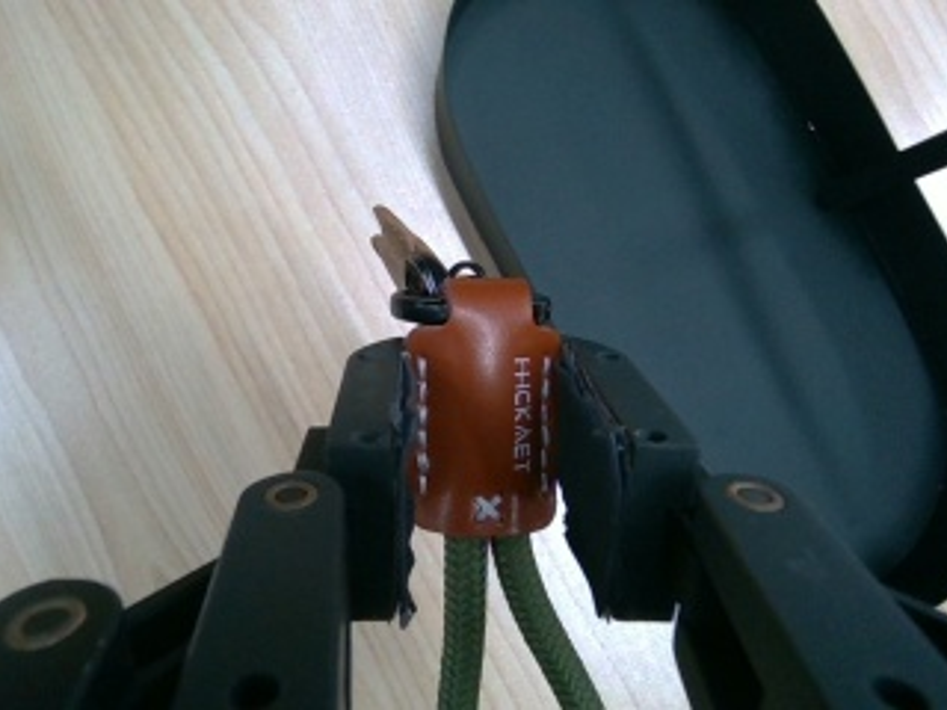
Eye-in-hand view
the leather charm max extent: 3.4 cm
distance from the black tray @ <661, 128> to the leather charm @ <483, 359>: 22.5 cm
closest to lens, the leather charm or the black tray: the leather charm
